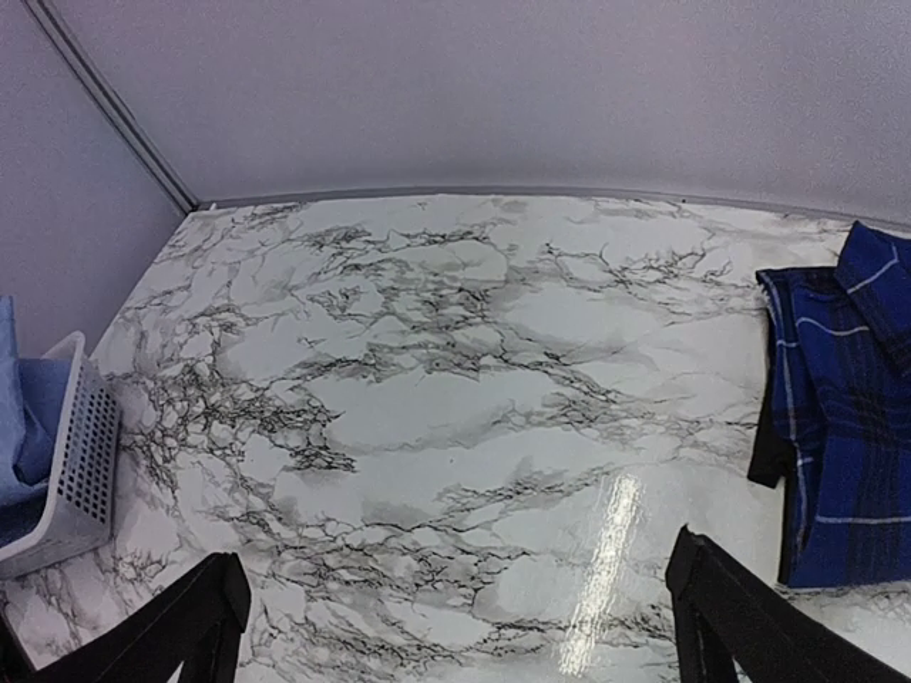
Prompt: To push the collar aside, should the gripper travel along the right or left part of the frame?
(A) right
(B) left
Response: (A)

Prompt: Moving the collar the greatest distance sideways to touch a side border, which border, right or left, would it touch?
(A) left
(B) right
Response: (A)

